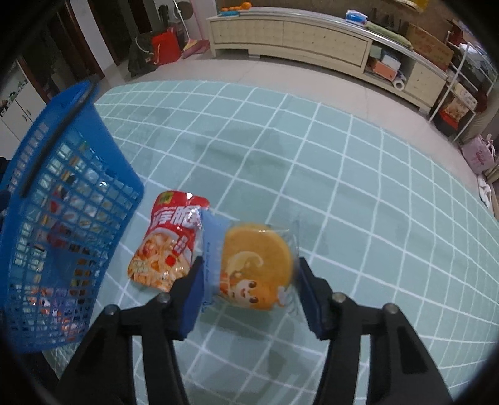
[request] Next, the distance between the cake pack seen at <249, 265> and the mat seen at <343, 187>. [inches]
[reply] The cake pack seen at <249, 265> and the mat seen at <343, 187> sit about 4.9 inches from each other.
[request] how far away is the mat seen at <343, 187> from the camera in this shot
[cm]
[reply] In camera coordinates, the mat seen at <343, 187> has a depth of 16.6 centimetres.
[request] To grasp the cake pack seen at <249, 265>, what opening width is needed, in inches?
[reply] The width of the cake pack seen at <249, 265> is 2.0 inches.
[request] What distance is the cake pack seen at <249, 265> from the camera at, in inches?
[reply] The distance between the lens and the cake pack seen at <249, 265> is 3.8 inches.
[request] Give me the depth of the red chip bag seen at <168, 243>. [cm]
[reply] In camera coordinates, the red chip bag seen at <168, 243> has a depth of 14.5 centimetres.
